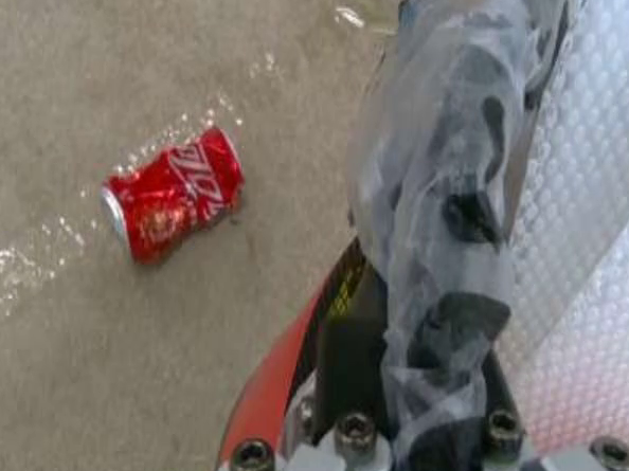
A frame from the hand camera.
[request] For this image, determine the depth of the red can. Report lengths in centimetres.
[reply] 48.1 centimetres
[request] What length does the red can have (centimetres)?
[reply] 12.2 centimetres
